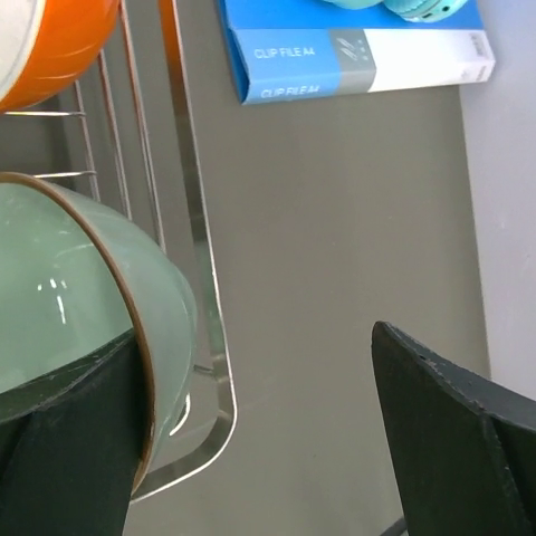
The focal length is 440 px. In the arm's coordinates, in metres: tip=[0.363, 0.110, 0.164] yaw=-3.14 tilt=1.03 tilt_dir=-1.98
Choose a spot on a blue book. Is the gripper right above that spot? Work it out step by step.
Blue book: at (295, 49)
Going straight down, the gripper lands at: (136, 309)
Offset right in the picture ≈ 0.103 m
Offset up in the picture ≈ 0.186 m
Picture right, in the arm's axes = (cos(yaw), sin(yaw)) = (cos(-3.14), sin(-3.14)) = (-1.000, -0.002)
Picture up, in the arm's axes = (-sin(yaw), cos(yaw)) = (0.002, -1.000)
Move = offset right × picture right + offset up × picture up = 0.103 × (-1.000, -0.002) + 0.186 × (0.002, -1.000) = (-0.103, -0.186) m
Target = tip + move = (0.363, 0.110) + (-0.103, -0.186) = (0.260, -0.076) m
Distance to move = √((-0.103)² + (-0.186)²) = 0.213 m
Lined up (within 0.02 m)? 0.213 ≥ 0.02, so no
